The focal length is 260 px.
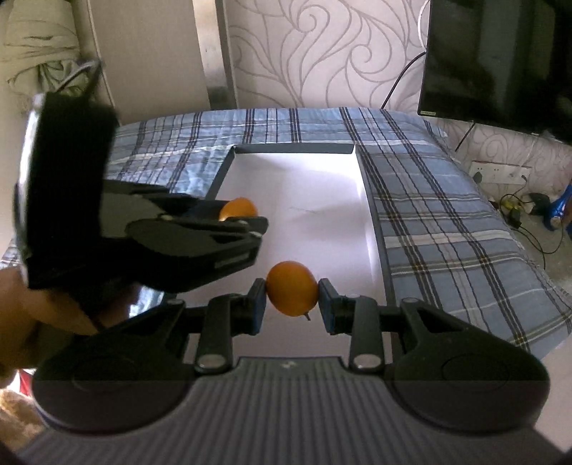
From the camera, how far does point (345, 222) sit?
289 millimetres

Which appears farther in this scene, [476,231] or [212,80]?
[212,80]

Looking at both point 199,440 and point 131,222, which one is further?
point 131,222

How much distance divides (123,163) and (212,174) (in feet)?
0.706

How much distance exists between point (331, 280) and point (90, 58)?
75.3cm

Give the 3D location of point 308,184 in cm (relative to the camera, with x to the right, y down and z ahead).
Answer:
(2.3, -4.6, 33.8)

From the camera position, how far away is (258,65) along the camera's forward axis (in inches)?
22.12

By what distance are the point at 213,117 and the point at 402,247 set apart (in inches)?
16.53

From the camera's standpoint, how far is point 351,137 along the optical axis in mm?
437

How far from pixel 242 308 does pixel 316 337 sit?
4.95 inches

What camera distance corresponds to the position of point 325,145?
0.346m

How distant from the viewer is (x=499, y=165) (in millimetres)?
711

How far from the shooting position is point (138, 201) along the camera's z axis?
0.154 m

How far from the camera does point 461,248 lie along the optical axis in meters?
0.251

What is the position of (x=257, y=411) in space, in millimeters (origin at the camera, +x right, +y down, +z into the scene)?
(-6, 36, 40)

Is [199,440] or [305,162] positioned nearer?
[199,440]

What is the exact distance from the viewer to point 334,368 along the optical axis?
0.053m

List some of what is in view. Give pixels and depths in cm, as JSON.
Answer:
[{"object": "plaid cloth", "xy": [447, 221], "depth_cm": 28.7}, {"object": "socket", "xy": [500, 172], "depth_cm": 73.0}]
